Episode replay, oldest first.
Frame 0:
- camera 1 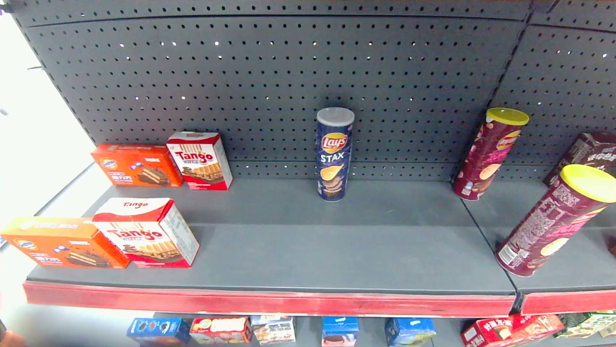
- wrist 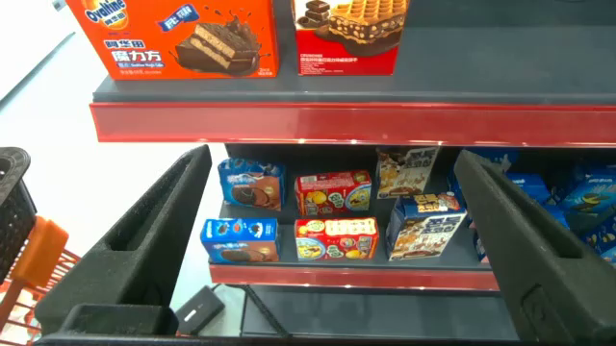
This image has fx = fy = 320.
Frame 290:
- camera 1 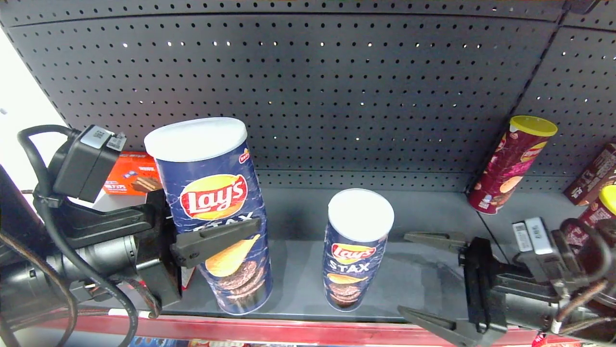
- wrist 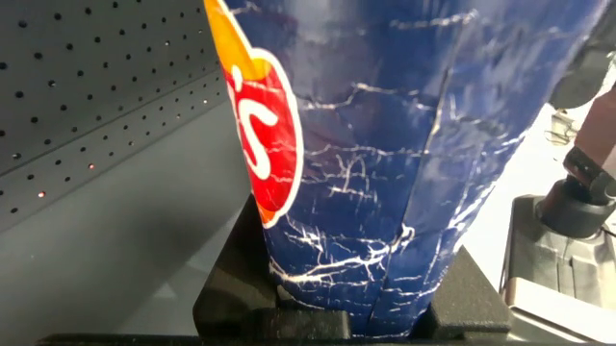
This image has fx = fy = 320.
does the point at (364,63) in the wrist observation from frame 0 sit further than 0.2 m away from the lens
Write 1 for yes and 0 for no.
1
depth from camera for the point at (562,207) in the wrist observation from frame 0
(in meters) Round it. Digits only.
0.54
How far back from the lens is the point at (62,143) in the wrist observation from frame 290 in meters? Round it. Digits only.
0.29
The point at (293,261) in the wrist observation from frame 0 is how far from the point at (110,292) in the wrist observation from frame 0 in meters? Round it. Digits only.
0.54
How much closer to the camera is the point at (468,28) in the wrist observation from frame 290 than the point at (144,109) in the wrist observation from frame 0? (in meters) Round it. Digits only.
0.26
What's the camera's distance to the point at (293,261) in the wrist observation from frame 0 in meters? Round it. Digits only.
0.59
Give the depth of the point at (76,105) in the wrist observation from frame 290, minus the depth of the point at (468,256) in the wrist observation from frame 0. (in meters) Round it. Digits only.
-0.29
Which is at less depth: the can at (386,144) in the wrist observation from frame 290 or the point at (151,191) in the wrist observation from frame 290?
can at (386,144) in the wrist observation from frame 290
